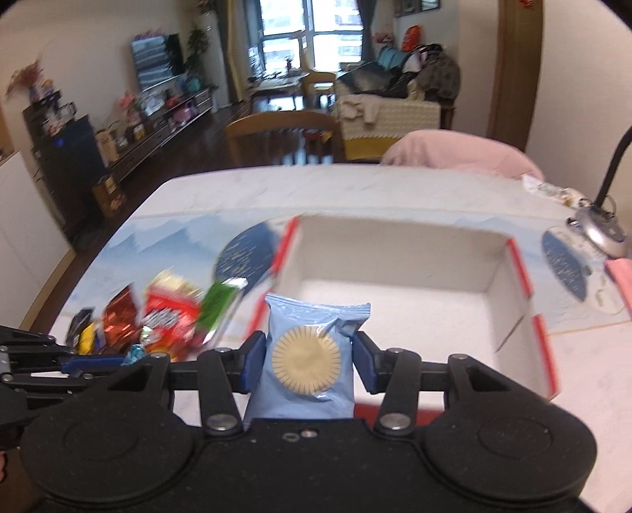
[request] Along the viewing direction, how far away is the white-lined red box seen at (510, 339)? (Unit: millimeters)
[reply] It's roughly 273 millimeters from the lens.
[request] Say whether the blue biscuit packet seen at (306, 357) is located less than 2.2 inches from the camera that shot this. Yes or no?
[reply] no
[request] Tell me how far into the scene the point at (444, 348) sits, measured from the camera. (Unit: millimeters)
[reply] 324 millimeters, roughly.
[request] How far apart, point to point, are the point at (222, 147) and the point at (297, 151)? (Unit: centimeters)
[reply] Approximately 84.3 centimeters.
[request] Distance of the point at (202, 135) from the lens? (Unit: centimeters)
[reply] Around 321.6 centimeters.
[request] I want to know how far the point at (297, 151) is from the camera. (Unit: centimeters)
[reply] Estimated at 259.8 centimeters.
